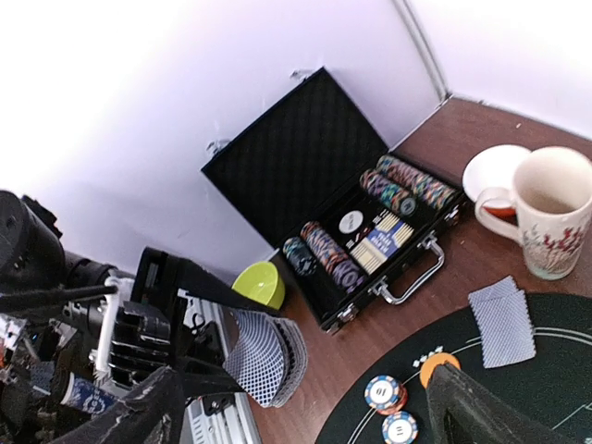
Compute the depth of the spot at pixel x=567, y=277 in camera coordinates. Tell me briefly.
11.0 in.
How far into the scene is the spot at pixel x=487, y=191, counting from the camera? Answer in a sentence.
I'd say 11.6 in.
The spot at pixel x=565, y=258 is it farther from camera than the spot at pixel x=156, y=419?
yes
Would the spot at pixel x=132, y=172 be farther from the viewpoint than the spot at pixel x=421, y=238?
yes
